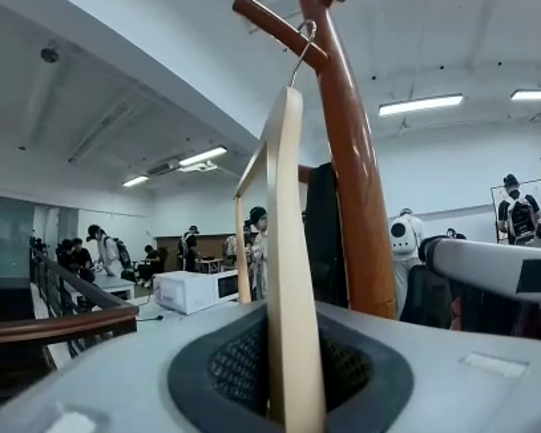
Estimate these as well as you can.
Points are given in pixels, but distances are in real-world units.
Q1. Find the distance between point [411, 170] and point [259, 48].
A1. Roughly 10.8 ft.

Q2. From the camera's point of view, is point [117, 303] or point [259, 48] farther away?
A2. Point [259, 48].

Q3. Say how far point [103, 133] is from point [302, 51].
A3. Roughly 15.5 ft.

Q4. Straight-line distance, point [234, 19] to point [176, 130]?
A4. Roughly 8.1 ft.

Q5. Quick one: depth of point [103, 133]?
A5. Roughly 10.2 ft.

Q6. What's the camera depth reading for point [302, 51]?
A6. Roughly 0.4 ft.

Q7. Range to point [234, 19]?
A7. Roughly 4.7 ft.

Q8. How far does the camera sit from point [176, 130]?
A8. Roughly 11.2 ft.

